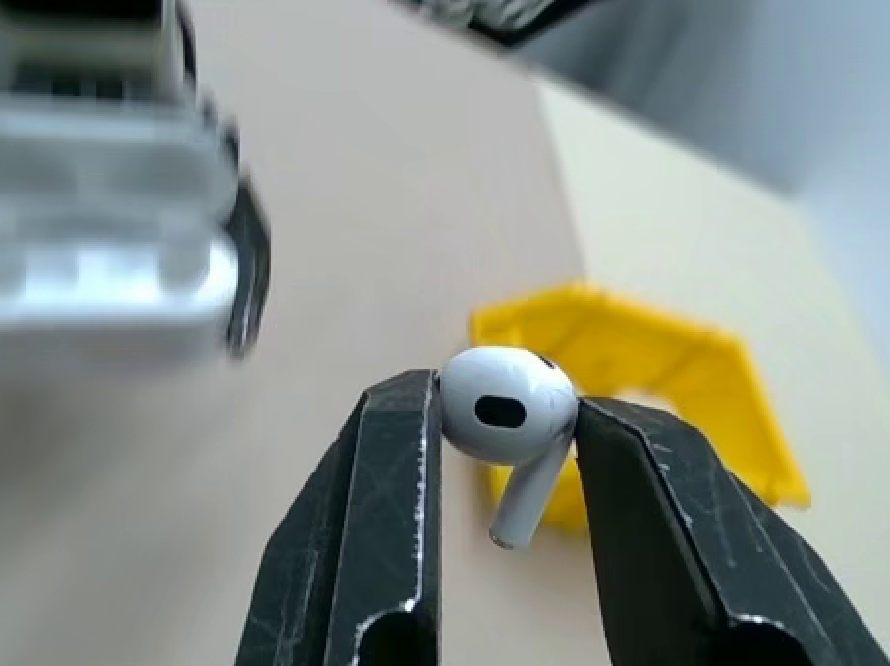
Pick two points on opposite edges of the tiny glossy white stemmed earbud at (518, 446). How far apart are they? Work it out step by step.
Actual span ≈ 1.5 cm
Opposite edges: (454, 446), (568, 446)
Span in pixels = 568 - 454 = 114 px
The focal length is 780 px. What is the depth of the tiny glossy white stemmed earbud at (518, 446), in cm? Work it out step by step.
Depth = focal length × actual span / span in pixels = 780 × 1.5 / 114 = 10.3 cm
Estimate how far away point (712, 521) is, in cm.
6.7
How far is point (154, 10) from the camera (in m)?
0.194
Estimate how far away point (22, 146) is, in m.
0.134
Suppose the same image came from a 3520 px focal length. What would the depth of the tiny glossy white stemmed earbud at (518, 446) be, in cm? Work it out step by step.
Depth = focal length × actual span / span in pixels = 3520 × 1.5 / 114 = 46.3 cm
